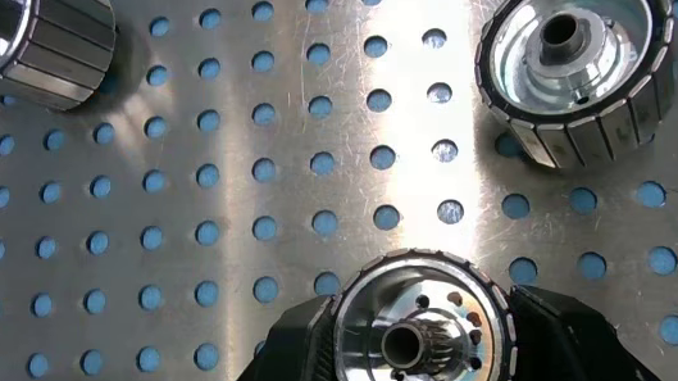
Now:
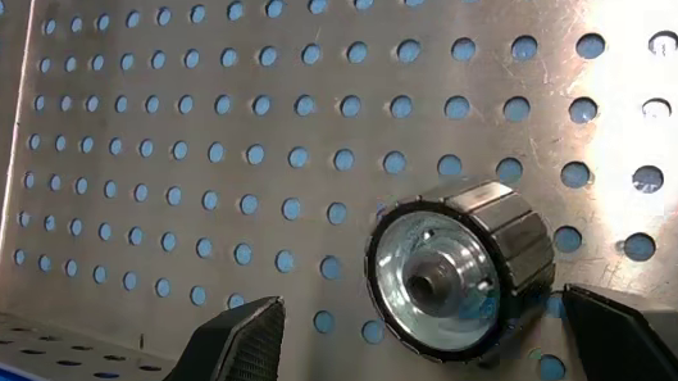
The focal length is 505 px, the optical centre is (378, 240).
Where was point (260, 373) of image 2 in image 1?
on the gripper
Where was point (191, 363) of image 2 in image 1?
on the gripper
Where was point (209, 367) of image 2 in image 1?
on the gripper
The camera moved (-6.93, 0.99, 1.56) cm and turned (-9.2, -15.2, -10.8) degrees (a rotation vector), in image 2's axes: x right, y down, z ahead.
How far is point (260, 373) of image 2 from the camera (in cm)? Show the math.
Same point in image 1: it moves with the camera, so can't triangulate
Estimated depth ≈ 8.9 cm
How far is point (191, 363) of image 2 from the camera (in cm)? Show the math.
Same point in image 1: it moves with the camera, so can't triangulate
Estimated depth ≈ 7.4 cm
